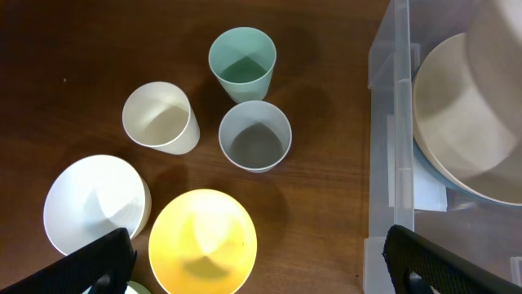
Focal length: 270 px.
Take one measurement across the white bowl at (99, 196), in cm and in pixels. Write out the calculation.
True size ≈ 12.0 cm
Edges: (43, 214), (148, 187)
Apparent size = √((148 - 43)² + (214 - 187)²) = 108 px
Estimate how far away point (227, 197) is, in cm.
30.0
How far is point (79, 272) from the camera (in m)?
0.068
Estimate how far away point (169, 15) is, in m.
0.428
